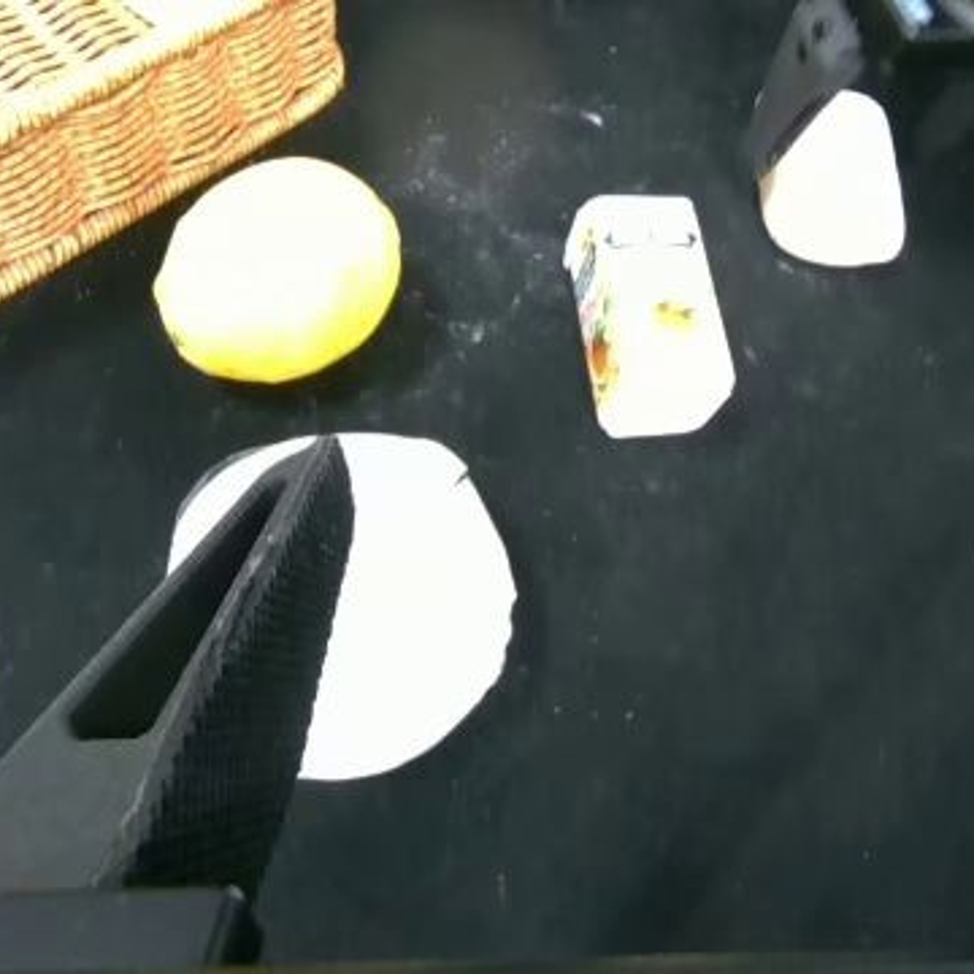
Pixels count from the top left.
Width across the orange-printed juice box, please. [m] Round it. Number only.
0.05
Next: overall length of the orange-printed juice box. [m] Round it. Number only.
0.09
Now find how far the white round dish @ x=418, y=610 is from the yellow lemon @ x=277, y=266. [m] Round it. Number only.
0.11
